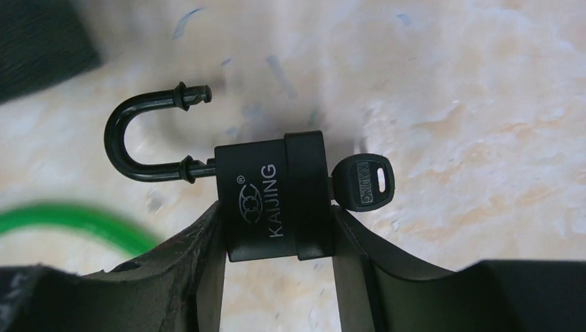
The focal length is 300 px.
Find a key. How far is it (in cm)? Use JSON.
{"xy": [358, 195], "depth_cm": 13.6}
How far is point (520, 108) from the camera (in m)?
0.154
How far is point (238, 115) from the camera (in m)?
0.160
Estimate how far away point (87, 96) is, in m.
0.160
